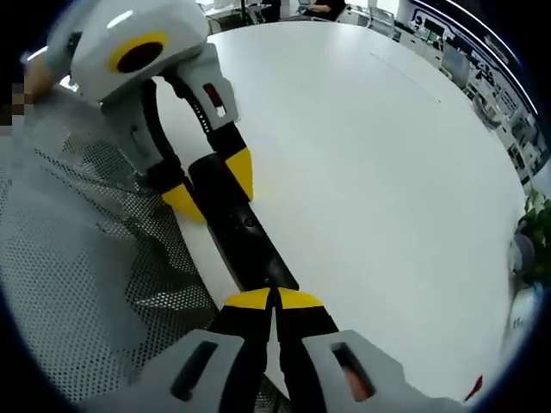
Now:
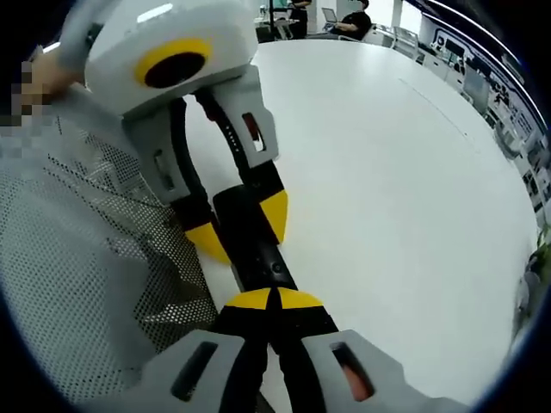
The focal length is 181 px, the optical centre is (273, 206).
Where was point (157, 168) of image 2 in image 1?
[134, 141]
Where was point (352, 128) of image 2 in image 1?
[320, 97]
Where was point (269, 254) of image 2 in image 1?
[241, 210]
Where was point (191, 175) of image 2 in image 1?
[166, 144]
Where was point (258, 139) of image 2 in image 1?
[220, 106]
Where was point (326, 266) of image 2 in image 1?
[299, 220]
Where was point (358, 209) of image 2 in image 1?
[327, 167]
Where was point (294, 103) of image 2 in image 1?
[264, 80]
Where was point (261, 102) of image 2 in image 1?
[219, 73]
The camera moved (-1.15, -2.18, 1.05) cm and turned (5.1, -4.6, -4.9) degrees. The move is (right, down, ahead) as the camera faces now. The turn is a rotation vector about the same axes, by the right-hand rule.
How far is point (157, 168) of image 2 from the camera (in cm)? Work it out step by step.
Same point in image 1: (134, 141)
Lens distortion: too large to triangulate
Depth ≈ 9.6 cm
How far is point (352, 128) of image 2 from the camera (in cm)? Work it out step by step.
Same point in image 1: (320, 97)
Lens distortion: too large to triangulate
Depth ≈ 21.6 cm
